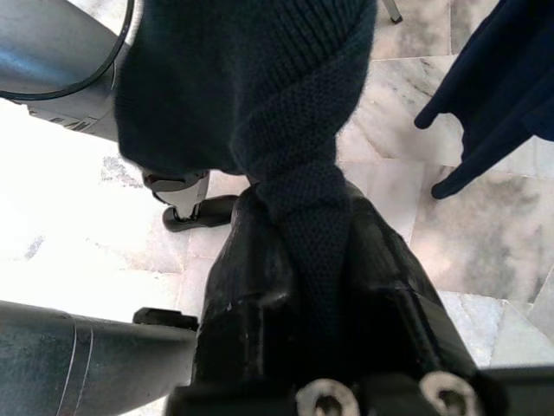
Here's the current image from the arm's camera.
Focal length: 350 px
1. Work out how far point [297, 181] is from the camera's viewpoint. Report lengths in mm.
It's 64 mm away.
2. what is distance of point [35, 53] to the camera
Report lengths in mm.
Around 231 mm.
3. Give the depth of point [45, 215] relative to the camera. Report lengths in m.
Around 0.865 m.
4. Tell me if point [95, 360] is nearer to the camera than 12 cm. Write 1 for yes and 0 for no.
0
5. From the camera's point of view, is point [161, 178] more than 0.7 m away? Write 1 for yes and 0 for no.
0
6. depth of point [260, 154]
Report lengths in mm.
Somewhere near 65 mm.
